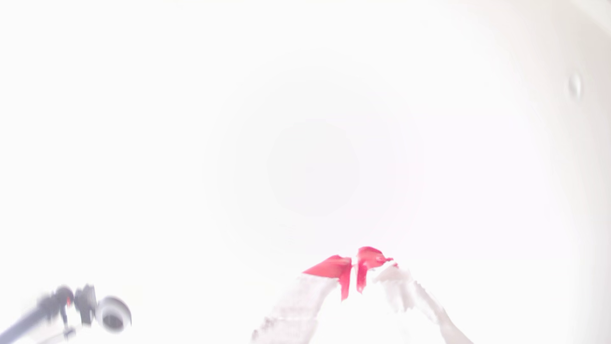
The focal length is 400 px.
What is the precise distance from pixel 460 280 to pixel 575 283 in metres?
0.13

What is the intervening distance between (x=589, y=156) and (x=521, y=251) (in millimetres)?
109

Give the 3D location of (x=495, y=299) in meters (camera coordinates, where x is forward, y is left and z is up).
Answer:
(0.274, -0.140, -0.096)

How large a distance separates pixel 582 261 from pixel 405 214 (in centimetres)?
19.0

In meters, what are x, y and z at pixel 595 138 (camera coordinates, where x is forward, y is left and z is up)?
(0.262, -0.245, 0.037)

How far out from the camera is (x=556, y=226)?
0.27m

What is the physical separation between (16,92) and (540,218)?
43.0 cm

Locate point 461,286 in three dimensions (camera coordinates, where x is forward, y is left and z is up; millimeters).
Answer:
(272, -107, -81)

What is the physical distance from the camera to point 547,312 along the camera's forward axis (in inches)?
10.87

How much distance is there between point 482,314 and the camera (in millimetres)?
274

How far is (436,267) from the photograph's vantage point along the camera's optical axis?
0.887 feet

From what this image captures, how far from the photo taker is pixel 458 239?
269mm

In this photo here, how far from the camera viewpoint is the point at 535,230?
0.27m

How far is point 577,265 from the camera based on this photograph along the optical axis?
273 mm

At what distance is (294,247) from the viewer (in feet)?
0.83

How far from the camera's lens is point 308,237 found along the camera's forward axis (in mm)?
253
